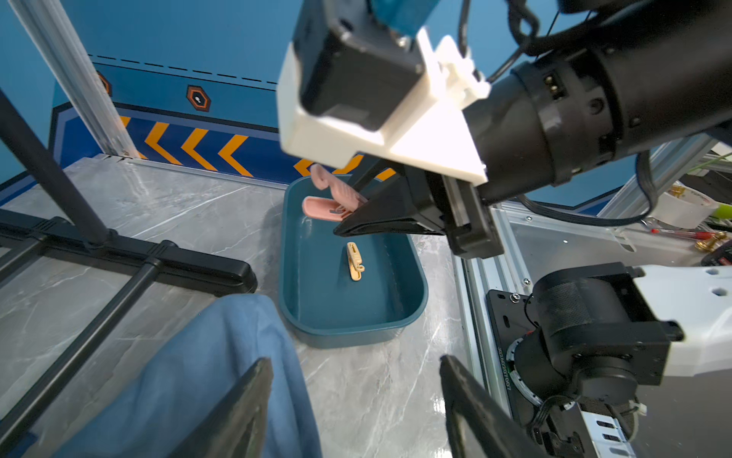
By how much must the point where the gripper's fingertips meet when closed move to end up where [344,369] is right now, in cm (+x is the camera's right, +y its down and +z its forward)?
(-1.6, 10.0, 18.9)

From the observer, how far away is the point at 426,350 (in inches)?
12.03

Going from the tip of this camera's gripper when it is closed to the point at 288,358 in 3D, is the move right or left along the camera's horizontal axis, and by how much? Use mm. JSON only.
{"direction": "left", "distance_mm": 43}

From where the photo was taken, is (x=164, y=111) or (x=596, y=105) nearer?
(x=596, y=105)

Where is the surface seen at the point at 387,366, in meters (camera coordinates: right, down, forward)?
(0.033, 0.150, 0.290)

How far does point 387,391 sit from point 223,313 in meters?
0.204

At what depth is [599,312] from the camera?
203 millimetres

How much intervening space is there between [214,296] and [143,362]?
0.088m

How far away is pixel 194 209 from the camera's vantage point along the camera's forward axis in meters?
0.428

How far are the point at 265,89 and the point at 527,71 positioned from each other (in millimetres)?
442

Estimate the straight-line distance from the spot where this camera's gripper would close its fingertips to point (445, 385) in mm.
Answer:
33

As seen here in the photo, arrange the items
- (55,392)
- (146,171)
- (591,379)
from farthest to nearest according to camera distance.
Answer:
(146,171)
(55,392)
(591,379)

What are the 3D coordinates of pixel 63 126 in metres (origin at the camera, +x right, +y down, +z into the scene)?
(-0.549, -0.171, 0.475)

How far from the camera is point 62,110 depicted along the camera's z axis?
1.542 feet

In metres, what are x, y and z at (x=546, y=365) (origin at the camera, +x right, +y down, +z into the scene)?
(0.185, 0.129, 0.251)

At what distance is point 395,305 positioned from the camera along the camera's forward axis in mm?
337

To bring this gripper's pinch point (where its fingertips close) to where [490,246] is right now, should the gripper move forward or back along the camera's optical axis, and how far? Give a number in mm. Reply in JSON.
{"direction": "forward", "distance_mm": 32}

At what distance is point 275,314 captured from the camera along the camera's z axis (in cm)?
16.4

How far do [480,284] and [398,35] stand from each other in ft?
1.235

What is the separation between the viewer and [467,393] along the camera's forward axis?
0.079 metres

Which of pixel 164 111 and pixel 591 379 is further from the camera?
pixel 164 111

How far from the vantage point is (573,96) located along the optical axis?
0.106 m

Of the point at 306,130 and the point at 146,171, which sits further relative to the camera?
the point at 146,171

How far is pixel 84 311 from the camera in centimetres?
30.0

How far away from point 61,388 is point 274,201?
1.036 feet

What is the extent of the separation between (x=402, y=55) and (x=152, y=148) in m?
0.692

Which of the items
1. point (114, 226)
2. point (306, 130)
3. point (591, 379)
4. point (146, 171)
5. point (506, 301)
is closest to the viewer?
point (306, 130)
